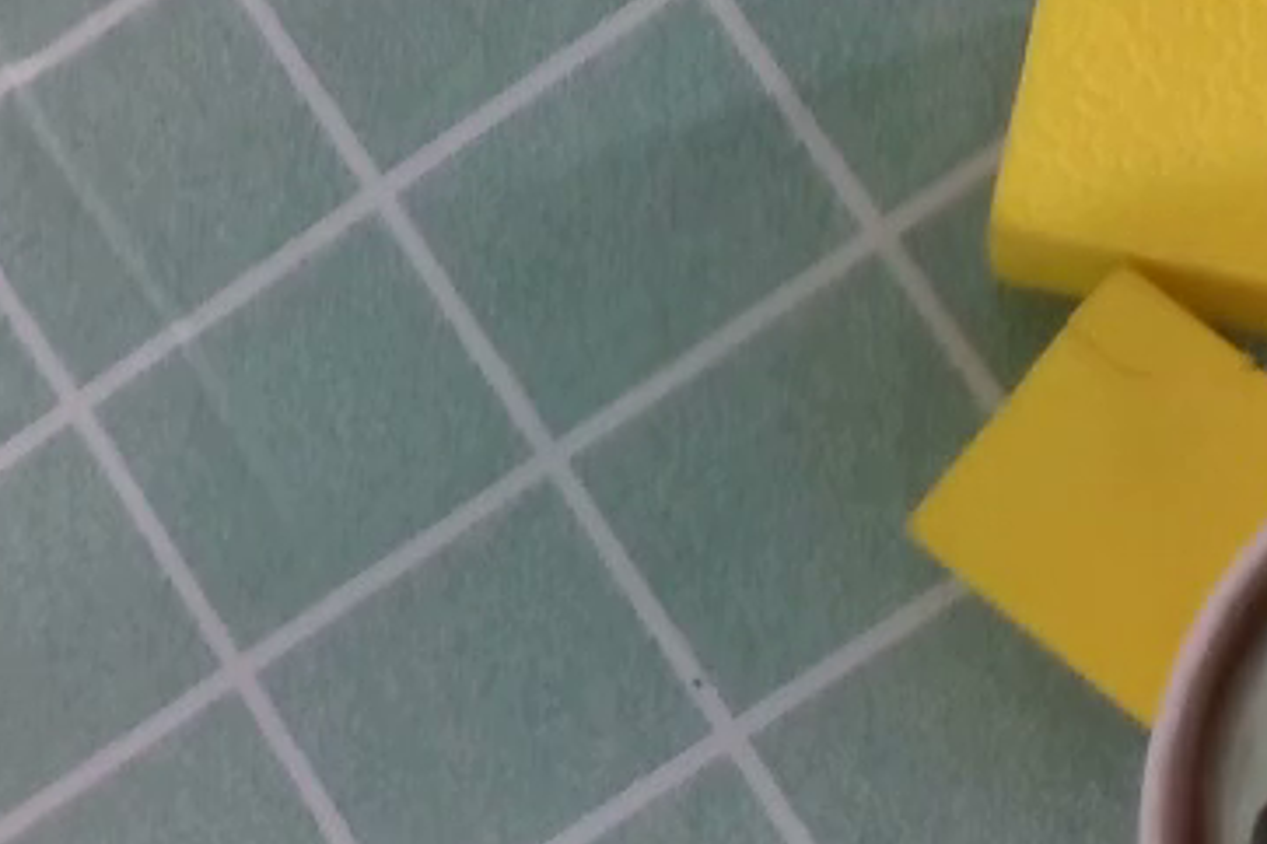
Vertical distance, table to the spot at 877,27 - 0.000 meters.
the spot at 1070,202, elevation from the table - 0.041 meters.
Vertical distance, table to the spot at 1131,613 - 0.040 meters.
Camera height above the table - 0.273 meters.
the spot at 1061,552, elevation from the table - 0.039 meters.
